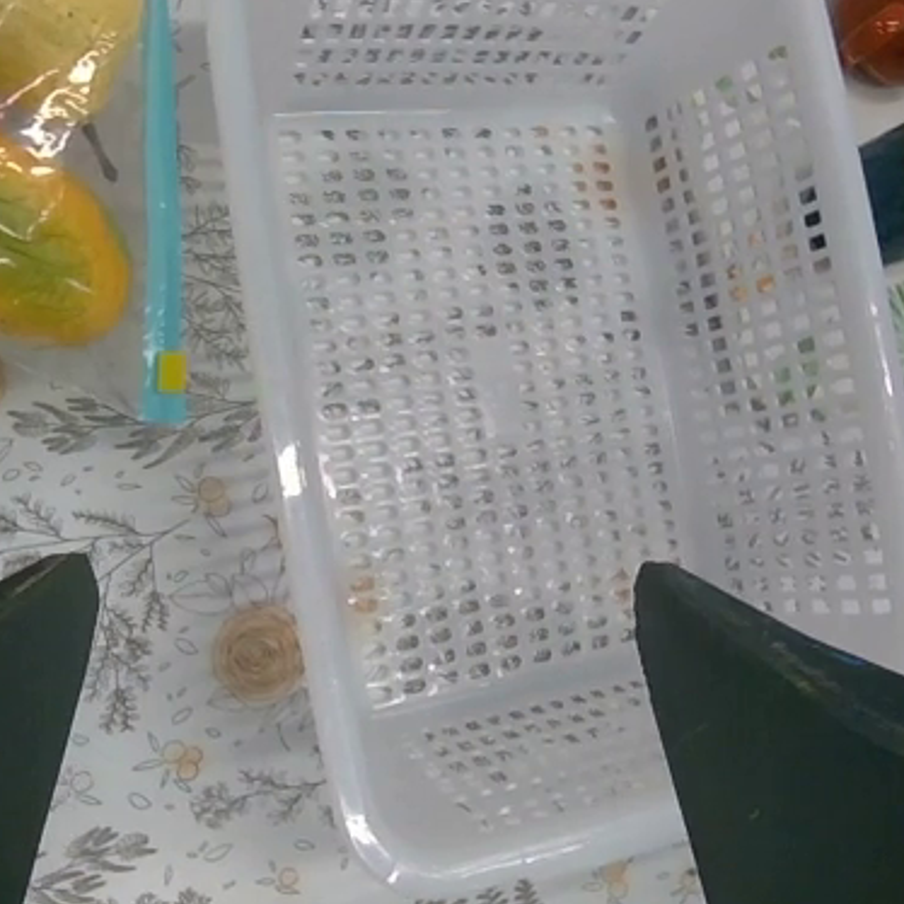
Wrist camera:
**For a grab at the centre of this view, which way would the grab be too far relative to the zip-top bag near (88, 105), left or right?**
Right.

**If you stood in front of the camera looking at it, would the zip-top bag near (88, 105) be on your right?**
Yes.

